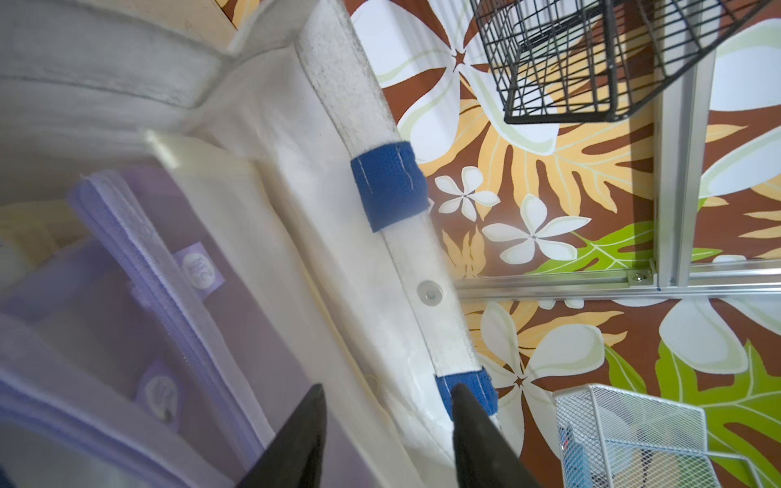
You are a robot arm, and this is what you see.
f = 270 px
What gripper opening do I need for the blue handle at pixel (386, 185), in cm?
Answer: ~3.5 cm.
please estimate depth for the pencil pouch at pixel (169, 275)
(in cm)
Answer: ~9.1 cm.
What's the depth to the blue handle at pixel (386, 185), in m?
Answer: ~0.142 m.
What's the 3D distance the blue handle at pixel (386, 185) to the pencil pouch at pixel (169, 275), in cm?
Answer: ~9.6 cm.
